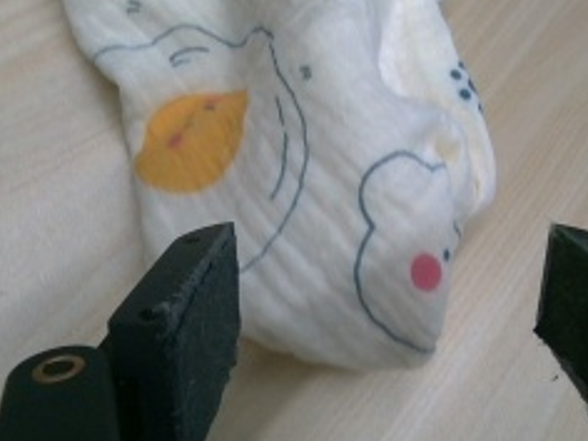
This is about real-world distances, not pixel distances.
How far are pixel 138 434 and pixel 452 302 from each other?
117 mm

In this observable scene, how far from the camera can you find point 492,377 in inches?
6.29

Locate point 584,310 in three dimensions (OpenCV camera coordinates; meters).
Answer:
(0.047, 0.015, 0.084)

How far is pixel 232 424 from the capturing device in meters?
0.136

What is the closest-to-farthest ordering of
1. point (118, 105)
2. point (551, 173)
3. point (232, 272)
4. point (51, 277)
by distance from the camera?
point (232, 272)
point (51, 277)
point (118, 105)
point (551, 173)

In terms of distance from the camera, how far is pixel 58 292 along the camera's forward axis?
13.6 cm

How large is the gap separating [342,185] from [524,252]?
0.096 m

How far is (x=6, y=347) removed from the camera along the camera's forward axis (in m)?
0.129

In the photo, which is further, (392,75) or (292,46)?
(392,75)

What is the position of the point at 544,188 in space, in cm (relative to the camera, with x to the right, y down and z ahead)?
(9.4, -1.2, 19.4)

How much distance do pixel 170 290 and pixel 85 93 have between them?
101mm

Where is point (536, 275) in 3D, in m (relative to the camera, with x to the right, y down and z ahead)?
(0.083, 0.019, 0.178)

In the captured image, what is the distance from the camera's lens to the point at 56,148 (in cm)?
14.9

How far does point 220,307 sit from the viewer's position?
0.090 m

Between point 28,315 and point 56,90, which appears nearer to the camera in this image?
point 28,315

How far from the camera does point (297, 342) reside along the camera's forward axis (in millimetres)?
126

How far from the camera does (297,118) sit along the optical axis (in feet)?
0.392

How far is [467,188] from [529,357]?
0.066m

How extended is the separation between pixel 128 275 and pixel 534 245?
133 millimetres

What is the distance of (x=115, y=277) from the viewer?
0.461 ft

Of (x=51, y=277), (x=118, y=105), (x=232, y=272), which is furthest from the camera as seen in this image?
(x=118, y=105)

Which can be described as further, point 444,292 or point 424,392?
point 424,392

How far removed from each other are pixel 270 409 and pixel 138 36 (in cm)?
10.6
